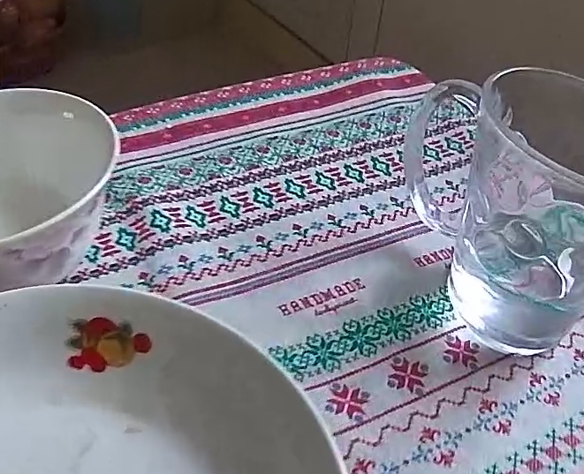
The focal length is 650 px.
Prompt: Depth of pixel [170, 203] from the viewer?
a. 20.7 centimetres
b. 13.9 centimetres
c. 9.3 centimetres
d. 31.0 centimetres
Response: d

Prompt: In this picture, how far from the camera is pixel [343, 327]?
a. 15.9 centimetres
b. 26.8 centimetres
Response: b

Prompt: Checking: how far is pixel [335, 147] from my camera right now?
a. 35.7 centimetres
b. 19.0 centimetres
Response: a

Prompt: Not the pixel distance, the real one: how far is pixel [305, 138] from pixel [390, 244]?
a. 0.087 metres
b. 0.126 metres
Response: a

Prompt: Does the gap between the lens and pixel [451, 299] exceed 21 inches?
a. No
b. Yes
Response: a

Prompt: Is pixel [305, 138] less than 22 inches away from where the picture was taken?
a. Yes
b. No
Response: a

